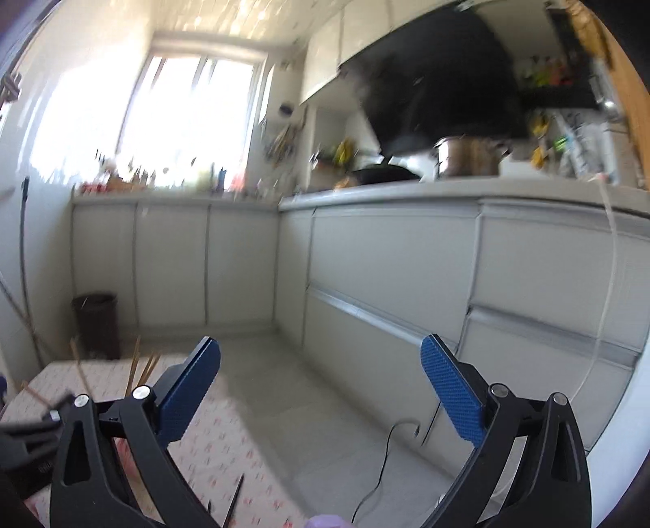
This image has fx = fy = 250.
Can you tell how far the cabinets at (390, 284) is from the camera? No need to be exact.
27 in
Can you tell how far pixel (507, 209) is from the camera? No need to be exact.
15 in
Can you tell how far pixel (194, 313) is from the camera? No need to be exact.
49 in
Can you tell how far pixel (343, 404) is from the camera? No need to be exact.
34 in
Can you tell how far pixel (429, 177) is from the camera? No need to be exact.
46 in
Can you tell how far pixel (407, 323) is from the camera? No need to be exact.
25 in
